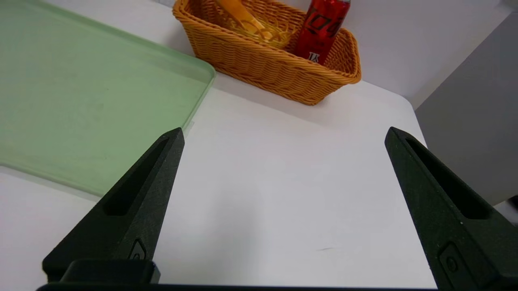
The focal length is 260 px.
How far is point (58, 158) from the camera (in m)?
0.263
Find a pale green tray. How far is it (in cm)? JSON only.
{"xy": [81, 100], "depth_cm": 31.7}
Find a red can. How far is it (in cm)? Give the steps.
Pixel: (322, 28)
Opposite edges: (304, 19), (336, 33)
Size in pixels = sqrt((336 - 304)^2 + (33 - 19)^2) = 35 px
Physical size: about 5.3 cm
Distance = focal length * physical size / size in pixels = 260 * 5.3 / 35 = 39.4 cm
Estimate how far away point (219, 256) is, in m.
0.249
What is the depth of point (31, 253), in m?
0.208
